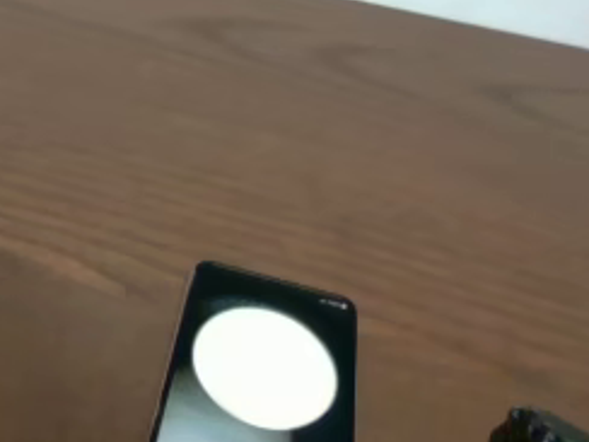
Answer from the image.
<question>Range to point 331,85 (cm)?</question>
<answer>Looks like 49.6 cm.</answer>
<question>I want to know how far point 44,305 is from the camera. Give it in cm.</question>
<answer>Around 30.3 cm.</answer>
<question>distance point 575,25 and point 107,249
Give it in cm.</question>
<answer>Somewhere around 43.8 cm.</answer>
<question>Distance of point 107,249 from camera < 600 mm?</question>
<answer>yes</answer>
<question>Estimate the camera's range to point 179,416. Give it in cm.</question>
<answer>Estimated at 27.6 cm.</answer>
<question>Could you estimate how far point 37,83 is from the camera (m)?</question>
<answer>Its depth is about 0.419 m.</answer>
